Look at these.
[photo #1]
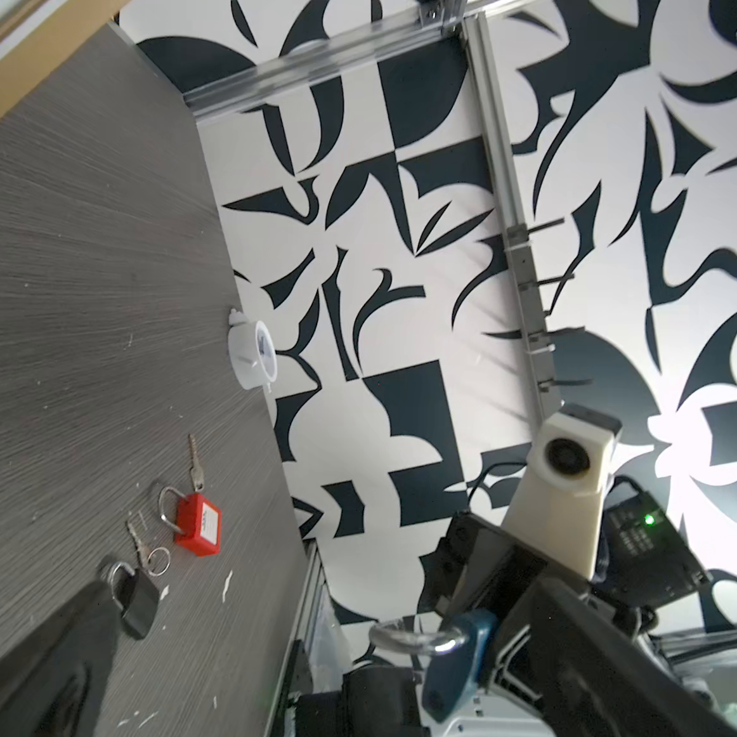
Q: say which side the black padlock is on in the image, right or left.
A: left
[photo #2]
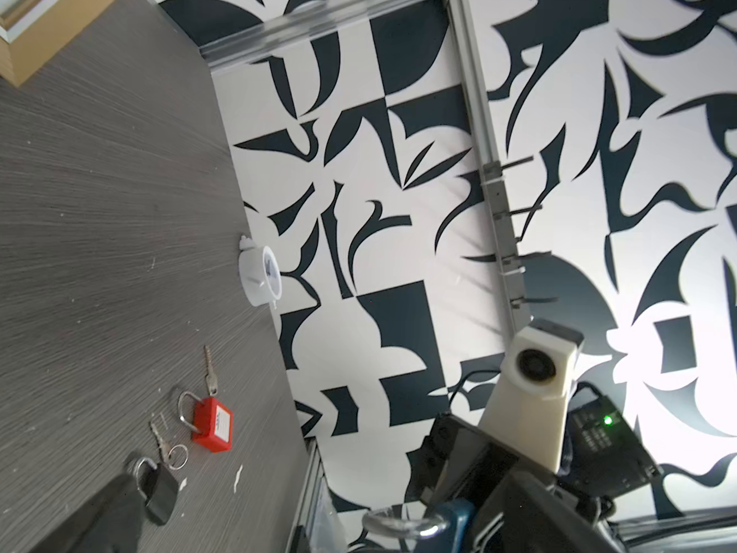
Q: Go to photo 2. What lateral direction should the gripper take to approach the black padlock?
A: left
